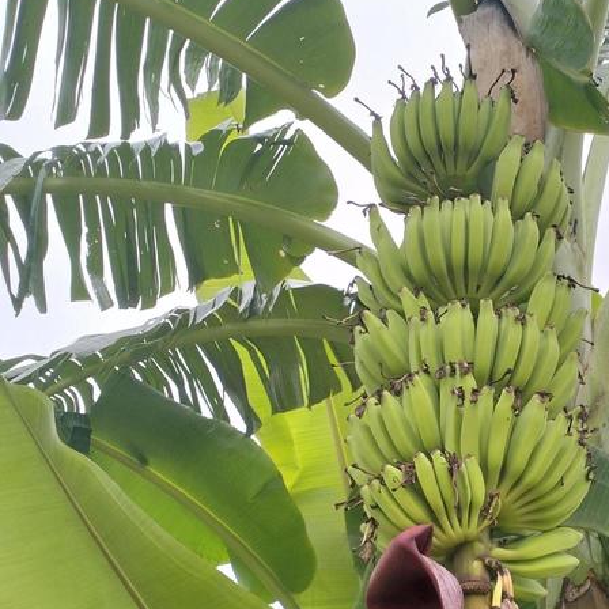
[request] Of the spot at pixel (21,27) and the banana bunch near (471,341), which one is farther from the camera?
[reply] The spot at pixel (21,27).
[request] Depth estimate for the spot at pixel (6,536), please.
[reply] 160 centimeters.
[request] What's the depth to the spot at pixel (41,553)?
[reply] 161 centimeters.
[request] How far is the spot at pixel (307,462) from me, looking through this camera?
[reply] 254 centimeters.
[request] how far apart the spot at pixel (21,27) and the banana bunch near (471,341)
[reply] 89 centimeters.
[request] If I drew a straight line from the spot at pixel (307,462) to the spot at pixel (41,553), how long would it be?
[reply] 94 centimeters.
